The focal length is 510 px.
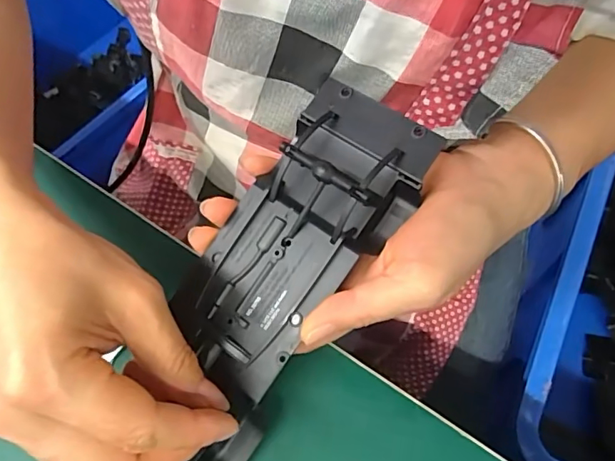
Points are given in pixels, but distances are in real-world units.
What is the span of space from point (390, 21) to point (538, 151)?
0.098 metres

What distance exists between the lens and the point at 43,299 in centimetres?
17.7

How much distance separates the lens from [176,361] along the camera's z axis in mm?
205

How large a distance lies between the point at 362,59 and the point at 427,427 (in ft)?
0.603

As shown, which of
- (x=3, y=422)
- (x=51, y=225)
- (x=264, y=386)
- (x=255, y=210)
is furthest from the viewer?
(x=255, y=210)

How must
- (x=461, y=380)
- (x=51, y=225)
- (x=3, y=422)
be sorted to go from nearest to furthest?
1. (x=3, y=422)
2. (x=51, y=225)
3. (x=461, y=380)

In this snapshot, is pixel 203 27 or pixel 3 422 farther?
pixel 203 27

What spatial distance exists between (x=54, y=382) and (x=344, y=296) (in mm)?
112

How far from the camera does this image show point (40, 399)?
0.535 feet

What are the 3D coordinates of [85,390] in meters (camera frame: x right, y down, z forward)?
(-0.071, 0.052, 0.168)

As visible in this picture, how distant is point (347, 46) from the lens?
0.243 meters

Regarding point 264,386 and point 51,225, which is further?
point 264,386

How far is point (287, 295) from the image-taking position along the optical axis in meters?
0.236

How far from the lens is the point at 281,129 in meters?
0.293

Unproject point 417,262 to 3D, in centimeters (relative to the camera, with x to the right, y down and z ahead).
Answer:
(4.7, 1.4, 21.4)

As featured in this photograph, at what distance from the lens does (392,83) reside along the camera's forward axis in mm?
254

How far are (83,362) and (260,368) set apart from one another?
0.082 meters

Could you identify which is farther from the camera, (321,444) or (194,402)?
(321,444)

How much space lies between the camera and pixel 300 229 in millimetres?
243

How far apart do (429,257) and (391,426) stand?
0.097 m

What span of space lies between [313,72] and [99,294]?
0.493 feet

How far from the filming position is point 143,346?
0.655 ft

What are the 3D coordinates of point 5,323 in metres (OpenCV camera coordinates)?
(-0.099, 0.031, 0.173)
